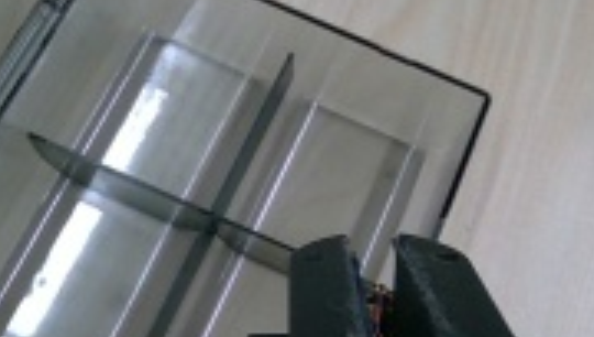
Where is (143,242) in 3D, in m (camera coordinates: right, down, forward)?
(-0.049, 0.024, 0.229)

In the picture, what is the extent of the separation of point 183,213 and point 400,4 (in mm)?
120

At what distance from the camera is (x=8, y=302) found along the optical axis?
0.717 ft

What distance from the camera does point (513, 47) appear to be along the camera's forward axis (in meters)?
0.274

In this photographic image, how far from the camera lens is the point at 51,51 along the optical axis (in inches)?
8.49

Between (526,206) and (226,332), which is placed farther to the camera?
(526,206)

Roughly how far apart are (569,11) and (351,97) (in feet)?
0.333

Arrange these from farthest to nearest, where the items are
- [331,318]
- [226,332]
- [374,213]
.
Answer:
[374,213], [226,332], [331,318]

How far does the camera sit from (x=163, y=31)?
258 mm

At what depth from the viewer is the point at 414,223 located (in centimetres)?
24.1

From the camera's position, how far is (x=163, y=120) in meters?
0.247

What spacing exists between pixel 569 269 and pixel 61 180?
0.565ft

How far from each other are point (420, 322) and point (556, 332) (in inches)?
6.47

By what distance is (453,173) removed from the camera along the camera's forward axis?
0.211 meters

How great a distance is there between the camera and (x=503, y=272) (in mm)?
238

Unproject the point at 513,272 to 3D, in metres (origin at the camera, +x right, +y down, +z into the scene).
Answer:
(0.073, 0.035, 0.238)

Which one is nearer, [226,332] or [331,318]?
[331,318]

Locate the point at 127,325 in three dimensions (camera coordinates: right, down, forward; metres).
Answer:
(-0.053, 0.049, 0.219)

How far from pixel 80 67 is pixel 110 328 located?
0.287 feet

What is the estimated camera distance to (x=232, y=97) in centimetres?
25.3

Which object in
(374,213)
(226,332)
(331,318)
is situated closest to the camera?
(331,318)

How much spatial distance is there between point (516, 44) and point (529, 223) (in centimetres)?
7.1
